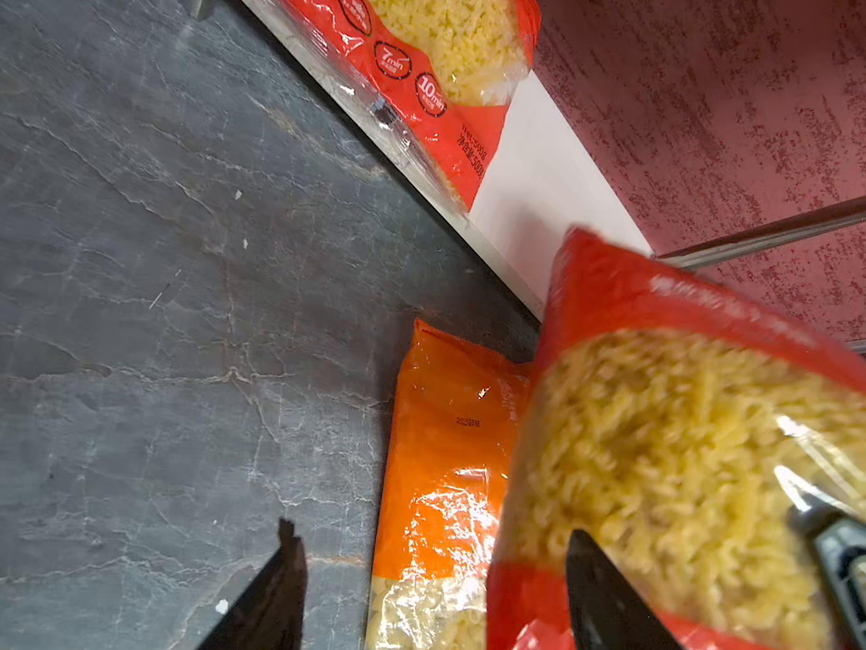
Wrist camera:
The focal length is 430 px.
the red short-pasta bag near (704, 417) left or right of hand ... right
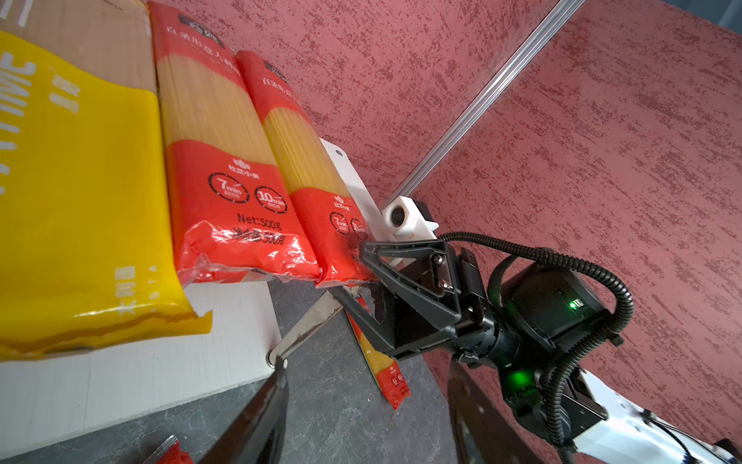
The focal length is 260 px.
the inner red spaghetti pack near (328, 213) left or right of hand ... left
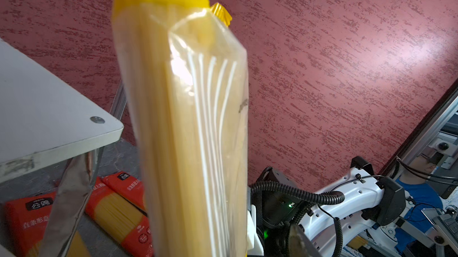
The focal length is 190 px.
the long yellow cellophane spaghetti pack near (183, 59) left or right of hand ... left
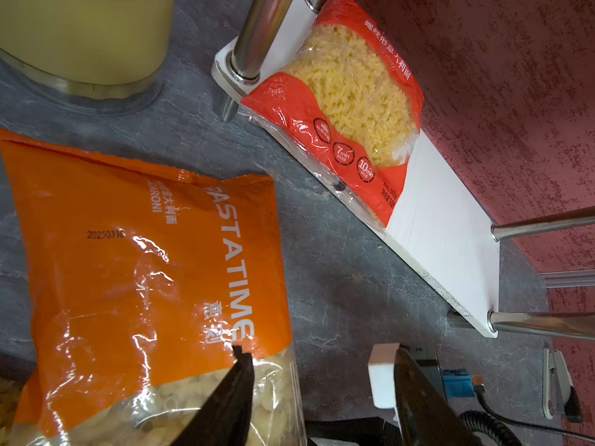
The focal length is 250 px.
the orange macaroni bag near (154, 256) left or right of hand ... left
